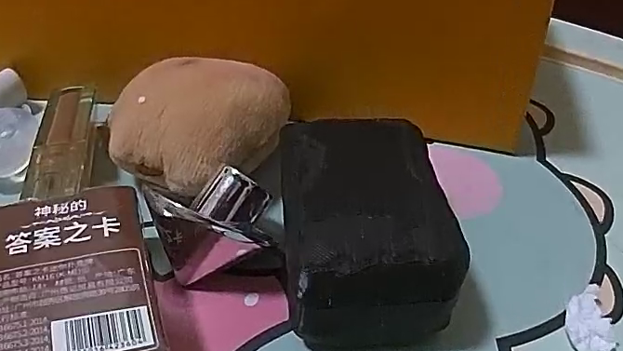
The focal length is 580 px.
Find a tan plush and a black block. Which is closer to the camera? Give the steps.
Tan plush: at (186, 118), depth: about 15.1 cm
Black block: at (377, 249), depth: about 11.6 cm
Compare the depths: 11.6 < 15.1
Closer to the camera: black block
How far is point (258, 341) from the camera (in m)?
0.134
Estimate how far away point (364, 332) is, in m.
0.124
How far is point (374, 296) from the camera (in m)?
0.115
